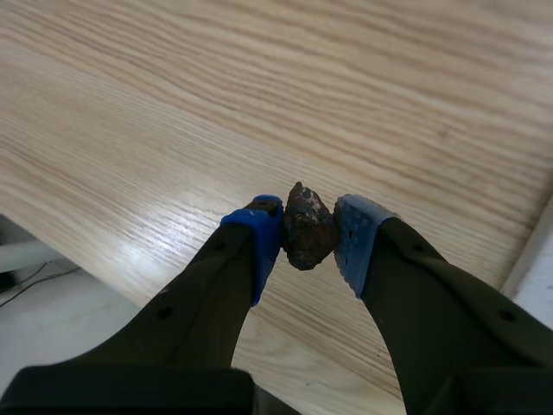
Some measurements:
Q1. depth from camera for the spot at pixel (83,47)
A: 199 mm
B: 301 mm
A1. A

Q2. In this image, is the spot at pixel (448,76) over 61 mm away from the camera?
A: No
B: Yes
A2. B

Q3. Who is nearer to the camera, the spot at pixel (168,243) or the spot at pixel (463,299)?
A: the spot at pixel (168,243)
B: the spot at pixel (463,299)
A3. B

Q4. Does the spot at pixel (289,210) appear deeper in the image than the spot at pixel (245,401)?
A: No
B: Yes
A4. B

Q5. How far apart, point to point, are the spot at pixel (81,170) and the spot at pixel (83,47)?
A: 35 mm
B: 73 mm
A5. B

Q6. Distance of the spot at pixel (81,170) from the lens?
A: 363 mm
B: 623 mm
C: 211 mm
D: 1072 mm
A6. C

